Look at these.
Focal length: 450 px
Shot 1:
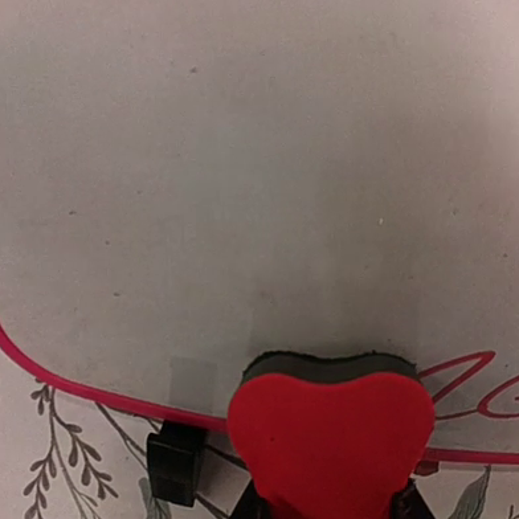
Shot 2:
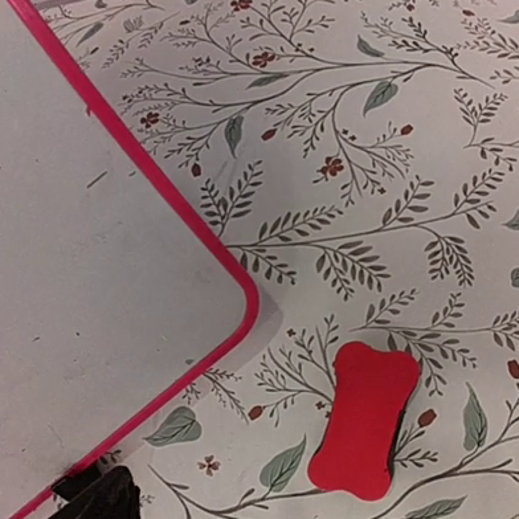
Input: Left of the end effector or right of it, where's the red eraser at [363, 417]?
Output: Right
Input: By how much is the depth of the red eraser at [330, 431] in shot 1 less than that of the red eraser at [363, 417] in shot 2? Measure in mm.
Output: 112 mm
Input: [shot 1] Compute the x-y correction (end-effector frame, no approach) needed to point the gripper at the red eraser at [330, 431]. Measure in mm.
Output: Left: 0 mm / up: 25 mm
